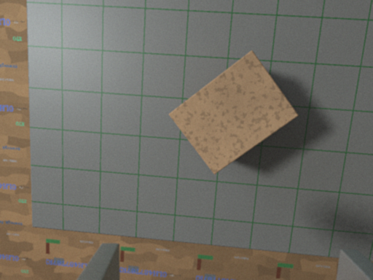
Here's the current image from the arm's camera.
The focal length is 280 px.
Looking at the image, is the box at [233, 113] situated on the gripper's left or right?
right

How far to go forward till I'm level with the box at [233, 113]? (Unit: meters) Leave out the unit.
0.130

